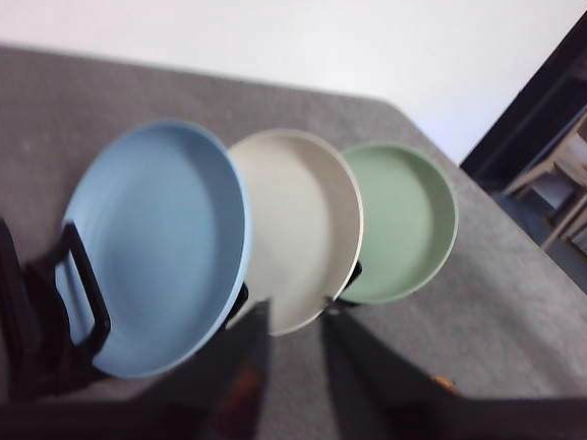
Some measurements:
For the rack at (23, 320) versus the blue plate at (157, 245), the deeper object is the blue plate.
For the spot at (414, 134) versus the spot at (533, 249), the deeper object is the spot at (414, 134).
For the spot at (10, 133) versus the spot at (282, 237), the deeper object is the spot at (10, 133).
For the spot at (255, 253) versus the spot at (367, 229), the deeper object is the spot at (367, 229).
In this image, the depth of the spot at (196, 55) is roughly 83 cm.
The blue plate at (157, 245) and the spot at (533, 249) are 81 cm apart.
